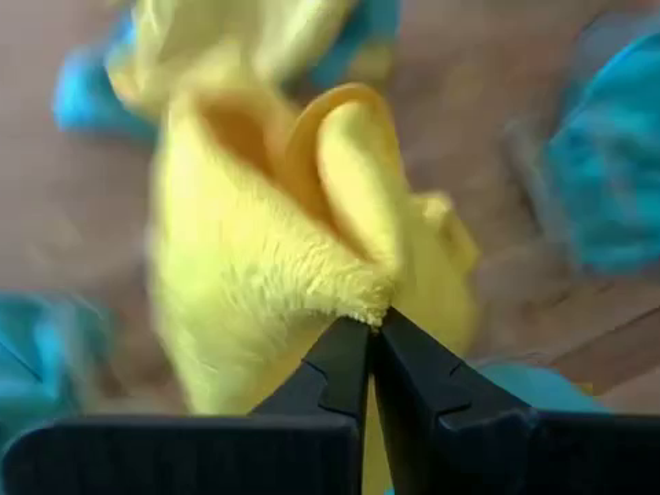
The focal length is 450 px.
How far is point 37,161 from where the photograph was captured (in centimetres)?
31.2

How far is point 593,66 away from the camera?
0.362m

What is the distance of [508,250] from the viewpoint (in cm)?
34.3

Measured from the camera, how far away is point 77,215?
12.31 inches

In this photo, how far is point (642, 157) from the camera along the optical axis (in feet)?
0.923

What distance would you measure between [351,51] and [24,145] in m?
0.239

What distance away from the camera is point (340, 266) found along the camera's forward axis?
10.3 centimetres

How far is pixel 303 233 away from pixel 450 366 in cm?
5.4

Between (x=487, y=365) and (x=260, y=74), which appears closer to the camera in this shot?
(x=260, y=74)

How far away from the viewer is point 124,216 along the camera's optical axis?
316mm

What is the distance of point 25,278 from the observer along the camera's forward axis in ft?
1.005

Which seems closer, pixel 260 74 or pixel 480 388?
pixel 480 388

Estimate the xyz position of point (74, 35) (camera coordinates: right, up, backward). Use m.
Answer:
(-0.184, 0.154, -0.320)

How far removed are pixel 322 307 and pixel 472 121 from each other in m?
0.293

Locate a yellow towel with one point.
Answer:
[261,234]

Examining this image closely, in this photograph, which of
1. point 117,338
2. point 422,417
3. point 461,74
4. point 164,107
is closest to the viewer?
point 422,417

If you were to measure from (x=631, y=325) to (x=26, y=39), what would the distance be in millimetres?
504

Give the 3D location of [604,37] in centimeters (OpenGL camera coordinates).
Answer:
(22.7, 17.4, -36.5)
